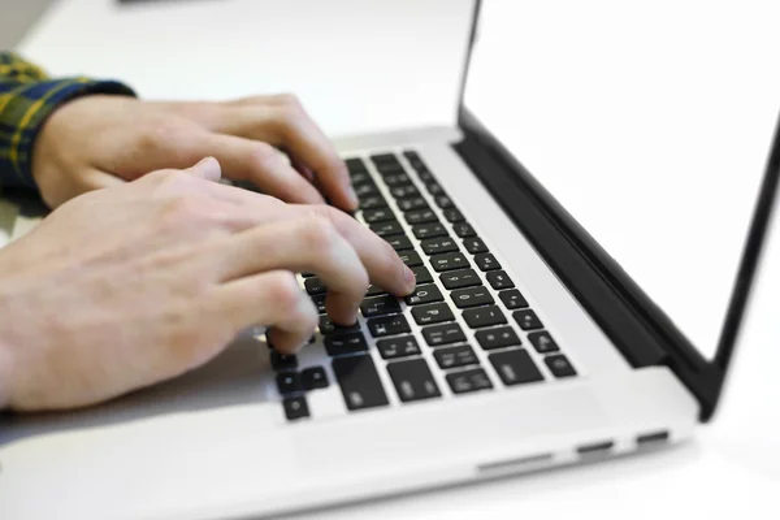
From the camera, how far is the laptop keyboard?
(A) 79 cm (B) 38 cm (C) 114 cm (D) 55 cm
(D) 55 cm
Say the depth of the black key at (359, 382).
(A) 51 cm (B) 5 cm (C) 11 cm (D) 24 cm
(A) 51 cm
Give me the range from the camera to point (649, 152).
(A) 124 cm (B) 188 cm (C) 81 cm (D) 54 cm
(D) 54 cm
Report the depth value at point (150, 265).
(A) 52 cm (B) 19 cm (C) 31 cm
(A) 52 cm
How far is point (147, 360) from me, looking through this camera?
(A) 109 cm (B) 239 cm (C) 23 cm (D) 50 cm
(D) 50 cm
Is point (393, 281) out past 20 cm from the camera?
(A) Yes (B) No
(A) Yes
